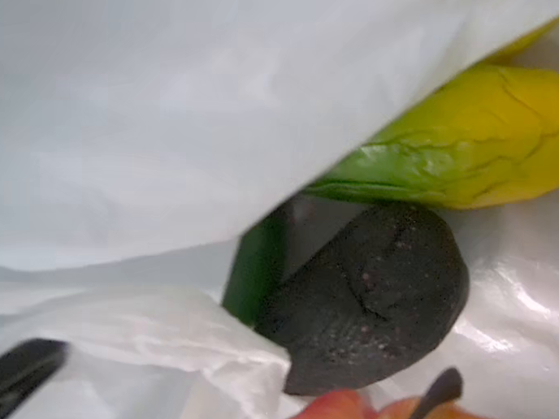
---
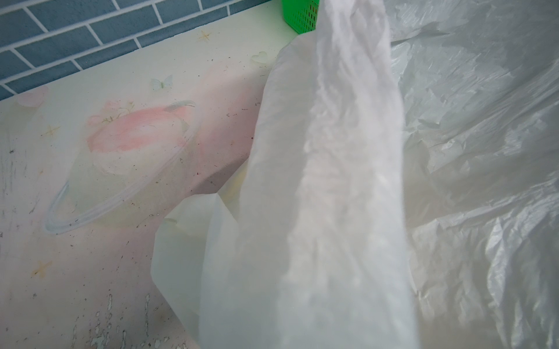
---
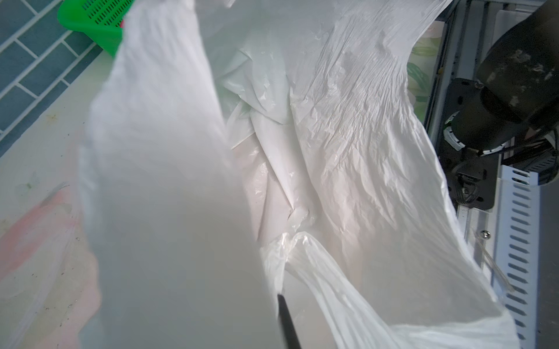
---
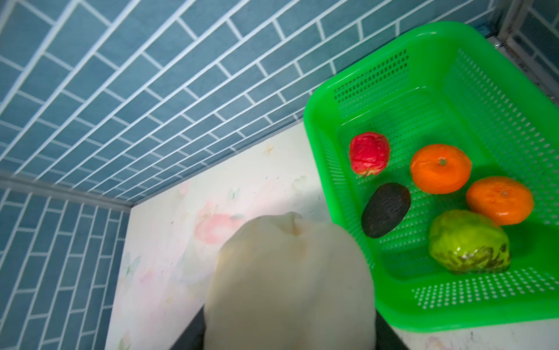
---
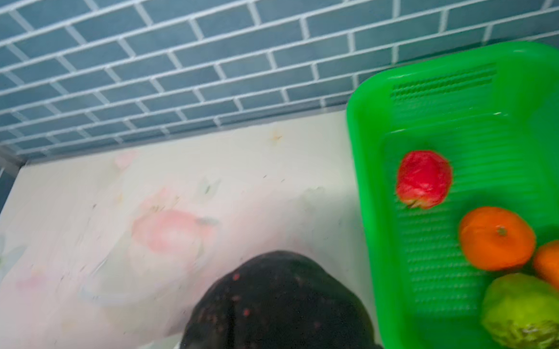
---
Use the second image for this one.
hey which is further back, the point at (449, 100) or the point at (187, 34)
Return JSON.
{"estimate": "point at (187, 34)"}
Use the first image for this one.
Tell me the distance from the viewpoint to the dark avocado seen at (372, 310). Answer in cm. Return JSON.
{"estimate_cm": 18.7}
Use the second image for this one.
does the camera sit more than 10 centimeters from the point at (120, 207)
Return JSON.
{"estimate": true}
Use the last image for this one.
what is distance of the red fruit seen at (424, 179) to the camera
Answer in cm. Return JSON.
{"estimate_cm": 41.3}
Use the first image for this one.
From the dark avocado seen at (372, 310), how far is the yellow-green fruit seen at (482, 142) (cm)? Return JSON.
{"estimate_cm": 6.5}
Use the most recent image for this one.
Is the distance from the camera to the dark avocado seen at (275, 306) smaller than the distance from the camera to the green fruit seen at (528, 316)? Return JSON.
{"estimate": true}
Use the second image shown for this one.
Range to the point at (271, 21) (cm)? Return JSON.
{"estimate_cm": 43.3}
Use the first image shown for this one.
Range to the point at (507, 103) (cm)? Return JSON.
{"estimate_cm": 17.6}
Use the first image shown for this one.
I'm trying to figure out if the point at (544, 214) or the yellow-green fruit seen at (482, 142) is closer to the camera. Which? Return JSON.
{"estimate": "yellow-green fruit seen at (482, 142)"}
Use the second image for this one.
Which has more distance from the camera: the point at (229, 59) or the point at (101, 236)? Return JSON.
{"estimate": "point at (229, 59)"}
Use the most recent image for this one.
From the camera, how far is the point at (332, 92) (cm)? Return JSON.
{"estimate_cm": 58.8}
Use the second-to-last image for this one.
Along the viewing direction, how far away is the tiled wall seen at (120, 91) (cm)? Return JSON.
{"estimate_cm": 39.9}
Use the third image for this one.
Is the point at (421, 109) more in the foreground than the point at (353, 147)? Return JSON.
{"estimate": false}
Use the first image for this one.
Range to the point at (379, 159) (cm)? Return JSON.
{"estimate_cm": 18.9}
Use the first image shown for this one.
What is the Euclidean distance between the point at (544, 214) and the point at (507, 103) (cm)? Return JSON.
{"estimate_cm": 5.7}
